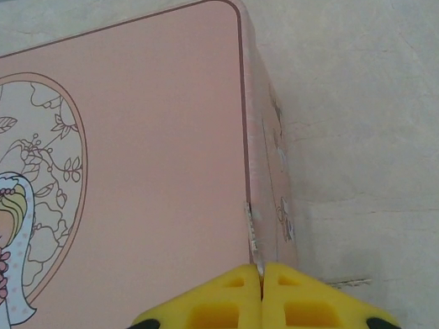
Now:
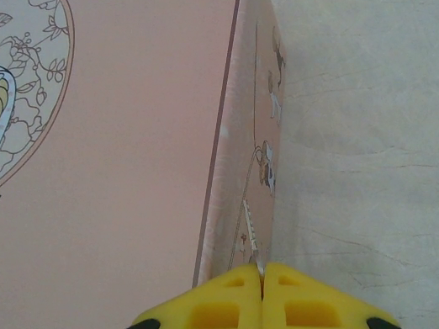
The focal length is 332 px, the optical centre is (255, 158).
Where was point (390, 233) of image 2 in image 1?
[362, 279]
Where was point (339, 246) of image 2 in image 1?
hidden
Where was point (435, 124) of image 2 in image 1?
[400, 169]
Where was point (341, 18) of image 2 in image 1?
[310, 67]
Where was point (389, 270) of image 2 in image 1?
hidden
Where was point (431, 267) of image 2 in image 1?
[401, 311]
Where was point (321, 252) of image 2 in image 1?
hidden
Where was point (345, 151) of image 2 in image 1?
[317, 198]
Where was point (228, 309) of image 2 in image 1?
on the gripper
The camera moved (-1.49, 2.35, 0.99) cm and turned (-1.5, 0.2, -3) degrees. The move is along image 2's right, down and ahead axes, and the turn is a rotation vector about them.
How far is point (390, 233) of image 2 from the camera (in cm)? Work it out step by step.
Same point in image 1: (362, 279)
Lens distortion: small
Without the rotation = (362, 279) rotated by (1.5, -0.2, 3) degrees = (354, 274)
Parallax in y = 274 - 233 = 41 px
Pixels from centre = 274 - 158 = 116 px
Depth = (focal length × move down - pixels from centre × move ahead) / parallax = (332 × 2.35 - 116 × 0.99) / 41 = (780.2 - 114.84) / 41 = 665.36 / 41 = 16.2 cm
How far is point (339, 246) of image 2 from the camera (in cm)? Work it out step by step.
Same point in image 1: hidden, so can't triangulate
Estimated depth ≈ 16.4 cm
